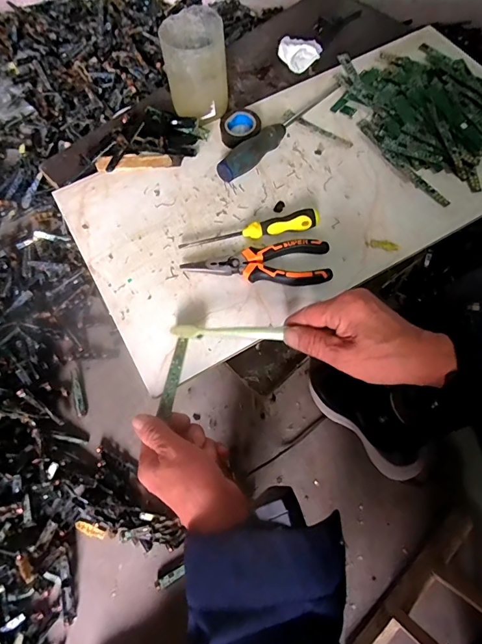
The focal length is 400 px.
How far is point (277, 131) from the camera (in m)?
0.506
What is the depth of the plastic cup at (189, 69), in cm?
51.2
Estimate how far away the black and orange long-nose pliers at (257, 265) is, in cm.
44.2
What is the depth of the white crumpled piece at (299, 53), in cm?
59.2
